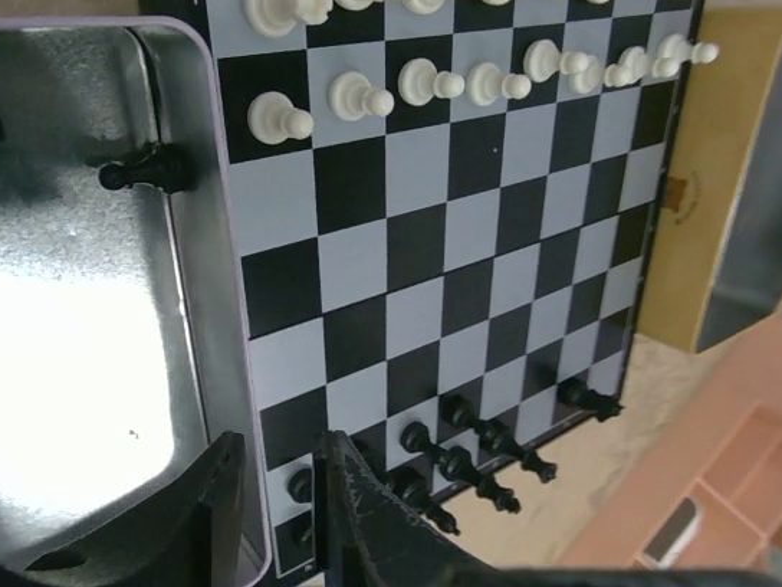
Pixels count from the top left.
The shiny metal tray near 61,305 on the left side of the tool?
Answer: yes
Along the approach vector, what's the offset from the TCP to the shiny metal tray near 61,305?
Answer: about 0.061 m
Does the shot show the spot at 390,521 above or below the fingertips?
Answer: below
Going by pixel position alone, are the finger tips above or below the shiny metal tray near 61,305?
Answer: below
